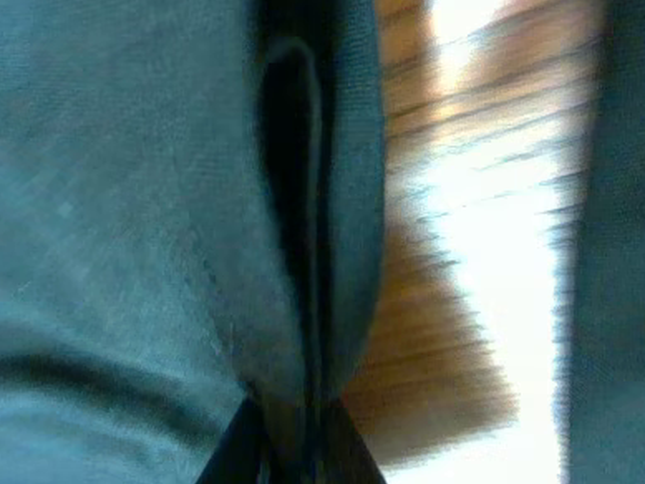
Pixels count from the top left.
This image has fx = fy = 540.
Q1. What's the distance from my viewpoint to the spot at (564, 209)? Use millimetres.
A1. Roughly 114 millimetres.

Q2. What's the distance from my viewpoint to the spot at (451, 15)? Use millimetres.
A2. Roughly 99 millimetres.

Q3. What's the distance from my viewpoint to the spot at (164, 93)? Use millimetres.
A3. Roughly 120 millimetres.

